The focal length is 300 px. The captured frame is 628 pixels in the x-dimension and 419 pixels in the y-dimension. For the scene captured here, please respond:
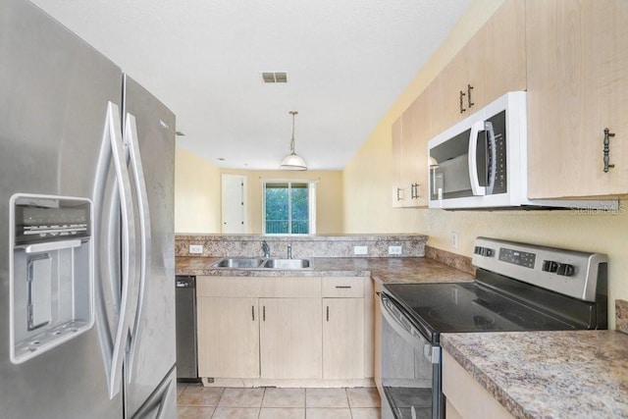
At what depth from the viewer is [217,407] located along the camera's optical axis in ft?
6.63

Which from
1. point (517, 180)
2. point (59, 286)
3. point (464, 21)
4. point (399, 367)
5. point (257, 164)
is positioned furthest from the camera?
point (257, 164)

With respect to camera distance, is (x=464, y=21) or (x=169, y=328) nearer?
(x=169, y=328)

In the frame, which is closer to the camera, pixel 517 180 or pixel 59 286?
pixel 59 286

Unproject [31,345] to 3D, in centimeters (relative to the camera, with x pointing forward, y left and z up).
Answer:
(59, 57, -27)

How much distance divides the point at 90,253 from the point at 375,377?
200 cm

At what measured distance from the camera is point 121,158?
2.63 ft

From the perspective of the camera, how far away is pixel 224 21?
189 cm

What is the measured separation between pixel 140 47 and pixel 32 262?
2165 mm

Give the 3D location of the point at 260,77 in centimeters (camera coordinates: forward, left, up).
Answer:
(264, 48, 118)

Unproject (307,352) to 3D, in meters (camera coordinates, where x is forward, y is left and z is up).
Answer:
(2.16, 0.05, -1.05)

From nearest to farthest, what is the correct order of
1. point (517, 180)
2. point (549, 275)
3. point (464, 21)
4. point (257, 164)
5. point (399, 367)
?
point (517, 180) < point (549, 275) < point (399, 367) < point (464, 21) < point (257, 164)

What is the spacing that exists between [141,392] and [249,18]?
203 cm

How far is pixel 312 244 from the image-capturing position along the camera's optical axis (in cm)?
264

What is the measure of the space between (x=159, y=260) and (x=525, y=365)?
4.06 feet

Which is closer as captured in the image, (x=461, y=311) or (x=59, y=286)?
(x=59, y=286)

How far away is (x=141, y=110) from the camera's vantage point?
39.6 inches

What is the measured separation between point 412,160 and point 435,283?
81 cm

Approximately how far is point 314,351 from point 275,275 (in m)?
0.63

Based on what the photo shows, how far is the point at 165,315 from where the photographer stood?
120 cm

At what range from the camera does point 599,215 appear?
1.03 m

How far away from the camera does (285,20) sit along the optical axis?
6.17 feet

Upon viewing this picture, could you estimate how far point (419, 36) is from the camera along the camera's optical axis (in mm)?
2053
